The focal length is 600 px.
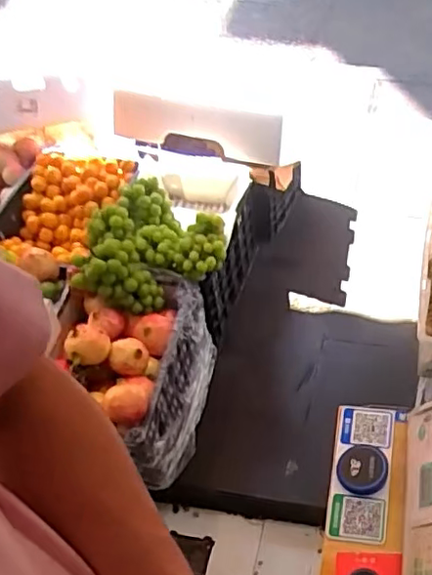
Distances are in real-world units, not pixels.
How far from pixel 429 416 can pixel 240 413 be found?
0.95 m

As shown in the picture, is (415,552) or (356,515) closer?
(415,552)

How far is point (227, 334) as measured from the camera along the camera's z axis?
6.391 ft

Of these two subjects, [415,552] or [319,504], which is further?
[319,504]

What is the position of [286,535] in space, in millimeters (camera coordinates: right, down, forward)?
(183, 654, 1489)

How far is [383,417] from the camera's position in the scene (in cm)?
93.6

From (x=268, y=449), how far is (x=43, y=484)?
51.19 inches

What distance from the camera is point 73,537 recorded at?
1.374 ft

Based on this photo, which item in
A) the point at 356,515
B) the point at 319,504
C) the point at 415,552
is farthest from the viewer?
the point at 319,504

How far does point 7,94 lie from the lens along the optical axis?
220.6 centimetres

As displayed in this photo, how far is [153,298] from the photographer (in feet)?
5.47

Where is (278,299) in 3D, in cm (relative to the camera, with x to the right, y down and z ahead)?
(21.2, 4.5, 201.6)

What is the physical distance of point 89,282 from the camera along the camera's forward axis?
1.61 metres

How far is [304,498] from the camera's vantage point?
1.50m

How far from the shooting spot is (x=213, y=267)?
64.38 inches

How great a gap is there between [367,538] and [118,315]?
3.283 ft

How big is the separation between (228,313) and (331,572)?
120.9 centimetres

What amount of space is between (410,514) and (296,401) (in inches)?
37.47

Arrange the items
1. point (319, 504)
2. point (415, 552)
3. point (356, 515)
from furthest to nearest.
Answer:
point (319, 504) → point (356, 515) → point (415, 552)

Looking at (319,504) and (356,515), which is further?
(319,504)

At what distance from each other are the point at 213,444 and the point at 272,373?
0.976 ft

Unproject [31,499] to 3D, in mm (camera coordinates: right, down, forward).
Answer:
(-128, 150, 425)

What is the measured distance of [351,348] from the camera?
179.7 cm
